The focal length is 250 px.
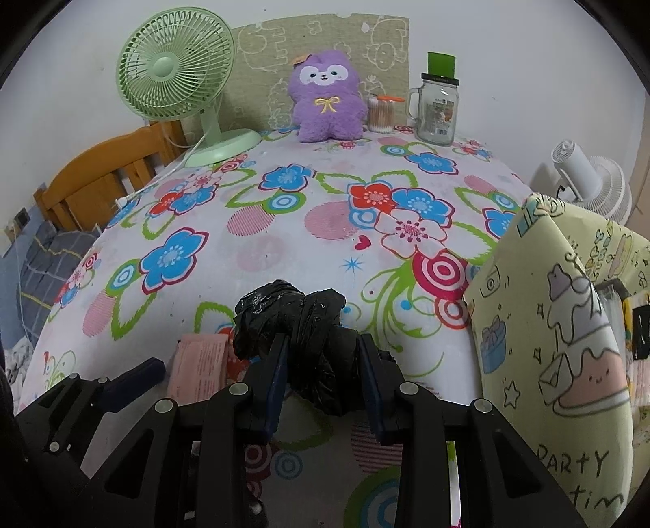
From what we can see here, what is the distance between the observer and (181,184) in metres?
0.35

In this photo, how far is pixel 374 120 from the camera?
42.9 centimetres

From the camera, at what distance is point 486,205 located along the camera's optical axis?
0.826 feet

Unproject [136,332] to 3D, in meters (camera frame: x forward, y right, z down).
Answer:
(0.168, -0.160, 0.046)

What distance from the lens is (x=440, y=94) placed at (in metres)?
0.32

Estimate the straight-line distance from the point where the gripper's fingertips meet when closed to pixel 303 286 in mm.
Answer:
69

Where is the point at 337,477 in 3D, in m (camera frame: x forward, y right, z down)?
(0.101, 0.008, 0.105)

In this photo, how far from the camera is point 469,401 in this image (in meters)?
0.12

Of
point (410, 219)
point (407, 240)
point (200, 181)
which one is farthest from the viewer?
point (200, 181)

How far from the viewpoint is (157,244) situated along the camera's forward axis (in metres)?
0.25

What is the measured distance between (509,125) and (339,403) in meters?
0.74

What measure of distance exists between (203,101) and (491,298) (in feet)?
1.52

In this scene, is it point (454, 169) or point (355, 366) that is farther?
point (454, 169)

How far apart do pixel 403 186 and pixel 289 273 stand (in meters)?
0.18

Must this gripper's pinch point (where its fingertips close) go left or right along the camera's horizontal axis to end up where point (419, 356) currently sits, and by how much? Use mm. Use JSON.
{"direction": "right", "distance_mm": 60}

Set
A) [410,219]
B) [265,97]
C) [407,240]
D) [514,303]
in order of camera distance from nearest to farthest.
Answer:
[514,303] < [407,240] < [410,219] < [265,97]

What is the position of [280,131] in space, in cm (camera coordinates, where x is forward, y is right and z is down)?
(48.8, -9.4, -33.0)

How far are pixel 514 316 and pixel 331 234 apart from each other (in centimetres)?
16.8

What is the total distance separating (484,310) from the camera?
0.418 feet

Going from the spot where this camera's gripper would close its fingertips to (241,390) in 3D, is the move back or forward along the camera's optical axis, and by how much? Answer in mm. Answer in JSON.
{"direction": "back", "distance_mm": 53}

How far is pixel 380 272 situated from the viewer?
19.2cm

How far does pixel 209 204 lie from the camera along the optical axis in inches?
11.51

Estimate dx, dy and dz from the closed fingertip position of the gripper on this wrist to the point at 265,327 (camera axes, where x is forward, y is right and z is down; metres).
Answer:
(0.001, -0.032, -0.010)

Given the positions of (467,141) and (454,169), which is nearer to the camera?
(454,169)

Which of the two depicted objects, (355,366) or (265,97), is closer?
(355,366)

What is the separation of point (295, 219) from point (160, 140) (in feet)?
1.76

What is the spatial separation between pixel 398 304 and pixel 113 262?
327 mm
